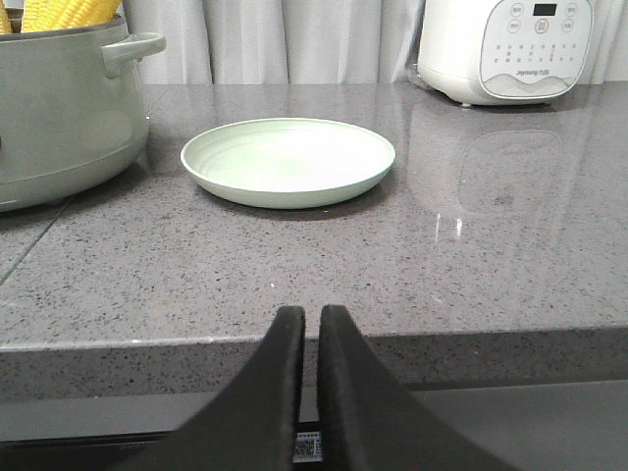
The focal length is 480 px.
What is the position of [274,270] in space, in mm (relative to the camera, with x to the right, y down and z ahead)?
(-26, 32, 328)

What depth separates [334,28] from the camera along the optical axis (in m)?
0.813

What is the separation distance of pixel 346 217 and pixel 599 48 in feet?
2.281

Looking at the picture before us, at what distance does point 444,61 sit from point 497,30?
8.9 cm

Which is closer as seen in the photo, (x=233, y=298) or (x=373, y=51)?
(x=233, y=298)

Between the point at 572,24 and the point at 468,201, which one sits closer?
the point at 468,201

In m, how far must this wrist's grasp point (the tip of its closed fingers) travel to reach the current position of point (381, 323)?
0.169

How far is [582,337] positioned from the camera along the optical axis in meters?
0.286

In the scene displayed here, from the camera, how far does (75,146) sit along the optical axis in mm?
377

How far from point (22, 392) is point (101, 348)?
0.055 metres

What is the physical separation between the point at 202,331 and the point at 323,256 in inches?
4.11

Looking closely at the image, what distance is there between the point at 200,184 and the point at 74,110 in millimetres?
108

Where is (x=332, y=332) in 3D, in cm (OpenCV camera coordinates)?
(0.4, 2.3, 10.2)

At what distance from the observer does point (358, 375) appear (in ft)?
0.281

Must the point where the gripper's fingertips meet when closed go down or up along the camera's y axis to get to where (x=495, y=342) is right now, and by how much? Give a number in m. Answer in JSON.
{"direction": "down", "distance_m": 0.039}

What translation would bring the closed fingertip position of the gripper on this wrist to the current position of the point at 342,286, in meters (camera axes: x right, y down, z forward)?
(0.019, 0.011, 0.193)

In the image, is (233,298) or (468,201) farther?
(468,201)

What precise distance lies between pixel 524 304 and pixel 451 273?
0.048 m

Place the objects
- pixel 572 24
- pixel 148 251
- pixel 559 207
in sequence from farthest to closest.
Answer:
pixel 572 24
pixel 559 207
pixel 148 251

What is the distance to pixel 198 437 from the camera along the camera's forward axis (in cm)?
6.6

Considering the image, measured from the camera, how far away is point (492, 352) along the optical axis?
0.940ft

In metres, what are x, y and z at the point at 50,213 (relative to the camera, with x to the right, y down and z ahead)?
(-0.211, -0.007, 0.397)

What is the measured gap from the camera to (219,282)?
0.315 meters

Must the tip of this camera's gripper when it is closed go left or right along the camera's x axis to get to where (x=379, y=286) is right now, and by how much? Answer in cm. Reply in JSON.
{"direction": "right", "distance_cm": 4.2}

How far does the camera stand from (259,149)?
1.679 feet

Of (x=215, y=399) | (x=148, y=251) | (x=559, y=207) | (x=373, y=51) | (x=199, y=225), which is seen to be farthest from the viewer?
(x=373, y=51)

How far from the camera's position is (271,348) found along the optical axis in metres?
0.094
